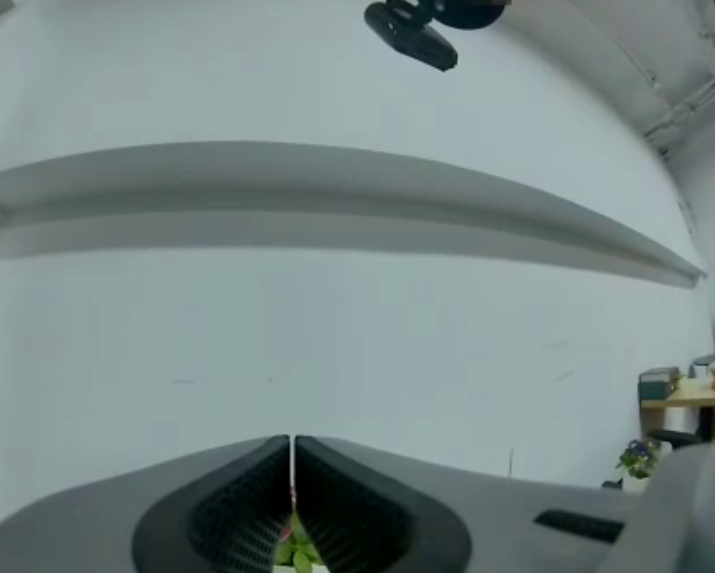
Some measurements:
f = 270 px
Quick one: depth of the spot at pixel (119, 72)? Roughly 41.6 cm from the viewpoint.
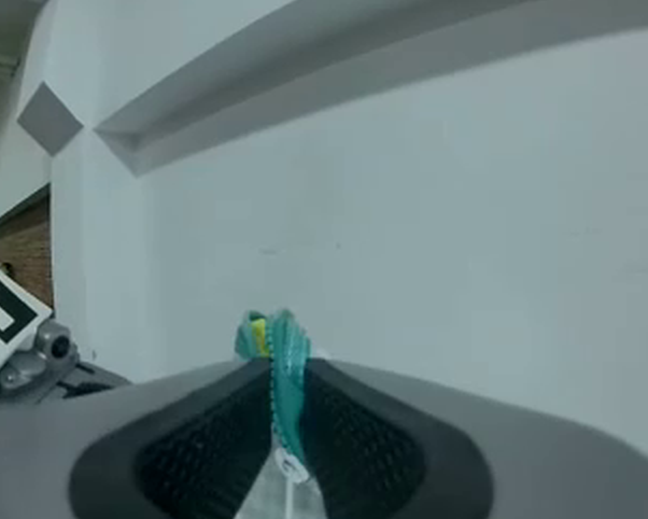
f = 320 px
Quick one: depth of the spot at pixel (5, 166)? Roughly 177.5 cm from the viewpoint.
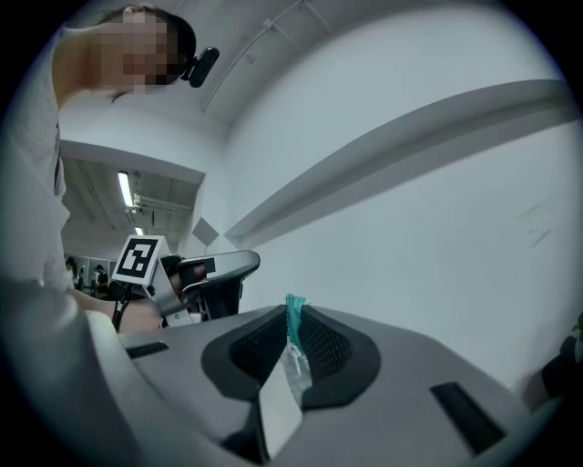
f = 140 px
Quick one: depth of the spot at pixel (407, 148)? Roughly 41.6 cm from the viewpoint.
